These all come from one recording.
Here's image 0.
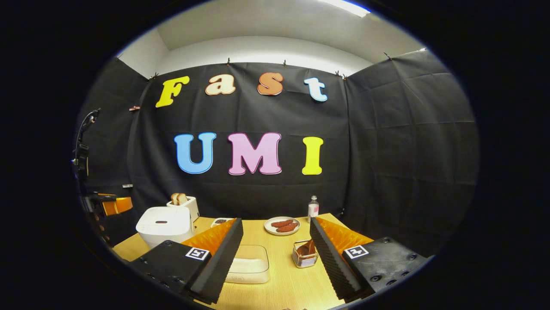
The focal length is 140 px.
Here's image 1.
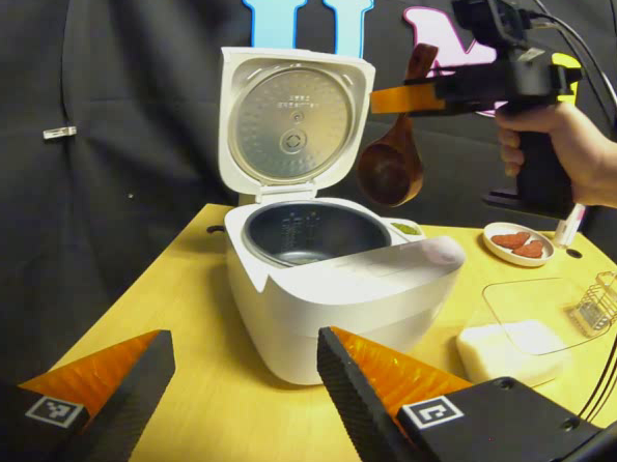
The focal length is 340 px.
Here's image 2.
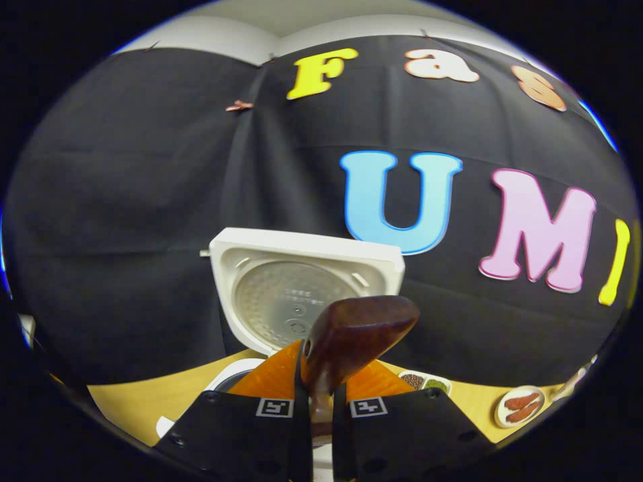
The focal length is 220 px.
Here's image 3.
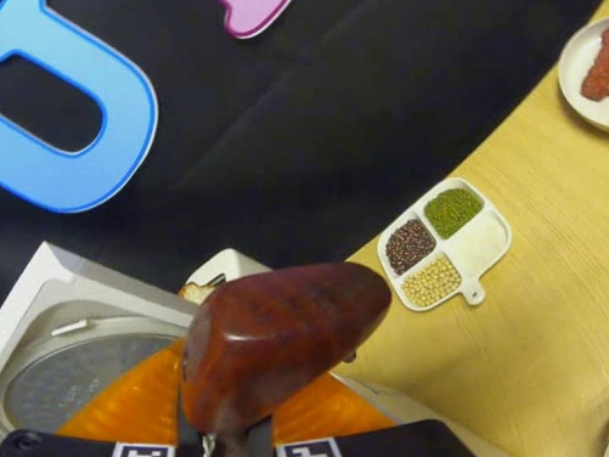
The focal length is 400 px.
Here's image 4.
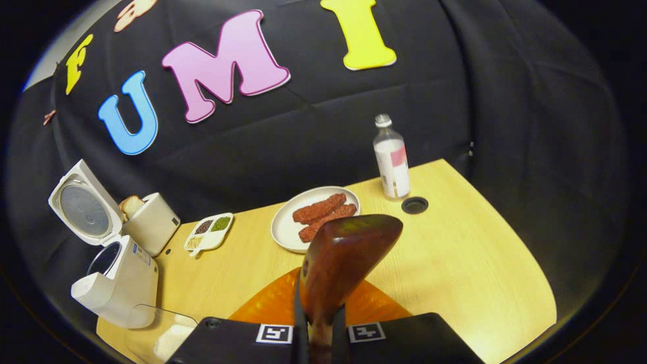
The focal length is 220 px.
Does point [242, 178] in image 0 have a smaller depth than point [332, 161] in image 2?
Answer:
No
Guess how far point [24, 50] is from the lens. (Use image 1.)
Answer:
44.0 centimetres
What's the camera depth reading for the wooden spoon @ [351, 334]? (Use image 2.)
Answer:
6.1 centimetres
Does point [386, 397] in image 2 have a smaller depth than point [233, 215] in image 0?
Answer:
Yes
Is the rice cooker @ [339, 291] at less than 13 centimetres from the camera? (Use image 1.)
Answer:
No
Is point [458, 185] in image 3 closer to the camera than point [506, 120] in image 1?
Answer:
No
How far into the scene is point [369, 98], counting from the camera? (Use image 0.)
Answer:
86.9 centimetres
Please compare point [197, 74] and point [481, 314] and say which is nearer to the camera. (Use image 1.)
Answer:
Point [481, 314]
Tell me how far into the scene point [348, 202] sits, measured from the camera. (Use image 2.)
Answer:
57.1 centimetres
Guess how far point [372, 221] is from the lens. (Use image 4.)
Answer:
7.3 centimetres
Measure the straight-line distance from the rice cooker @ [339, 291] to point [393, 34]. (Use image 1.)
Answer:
75.2 centimetres
